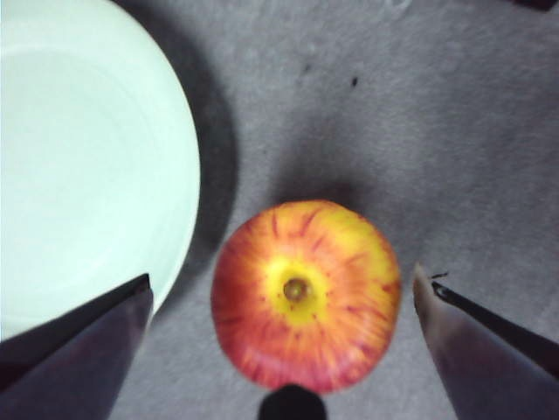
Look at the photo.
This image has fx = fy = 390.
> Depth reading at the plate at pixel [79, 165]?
The range from the camera to the plate at pixel [79, 165] is 20.4 cm.
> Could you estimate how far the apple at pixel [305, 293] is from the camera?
Relative to the camera, the apple at pixel [305, 293] sits at a depth of 13.4 cm.
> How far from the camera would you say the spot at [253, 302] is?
From the viewpoint of this photo, the spot at [253, 302] is 13.5 cm away.
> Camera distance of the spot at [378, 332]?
From the viewpoint of this photo, the spot at [378, 332] is 12.9 cm away.
